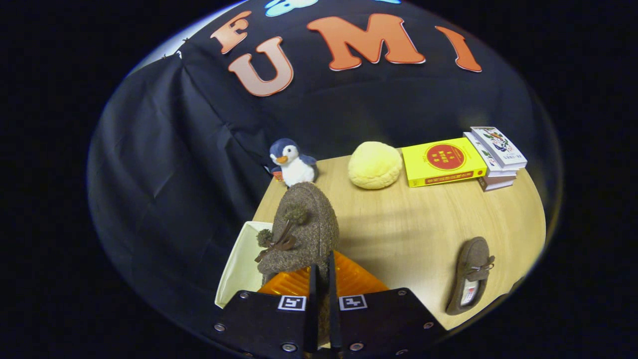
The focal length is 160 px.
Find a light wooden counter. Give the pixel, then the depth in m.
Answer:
(398, 224), 0.388 m

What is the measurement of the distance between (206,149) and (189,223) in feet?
1.602

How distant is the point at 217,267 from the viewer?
67.4cm

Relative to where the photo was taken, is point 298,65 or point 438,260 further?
point 298,65

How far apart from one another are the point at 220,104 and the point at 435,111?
1.091 meters

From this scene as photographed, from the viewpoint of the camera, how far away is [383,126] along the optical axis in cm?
59.7

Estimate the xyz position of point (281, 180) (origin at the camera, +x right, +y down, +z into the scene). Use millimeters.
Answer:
(-163, -25, 621)

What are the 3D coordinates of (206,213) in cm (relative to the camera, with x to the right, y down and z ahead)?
(-65.4, 17.6, 72.7)

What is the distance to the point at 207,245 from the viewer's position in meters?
0.677

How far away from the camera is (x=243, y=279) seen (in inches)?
11.38

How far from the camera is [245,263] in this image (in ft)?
1.011

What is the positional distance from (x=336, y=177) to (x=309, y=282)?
535mm

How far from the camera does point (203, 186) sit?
0.737 m

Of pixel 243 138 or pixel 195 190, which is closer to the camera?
pixel 195 190

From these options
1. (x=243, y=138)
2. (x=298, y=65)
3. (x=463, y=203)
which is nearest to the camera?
(x=463, y=203)

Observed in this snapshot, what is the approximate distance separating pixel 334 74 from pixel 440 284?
79.7cm

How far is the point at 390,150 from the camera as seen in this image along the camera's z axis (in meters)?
0.445

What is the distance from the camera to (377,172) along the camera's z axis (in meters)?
0.438
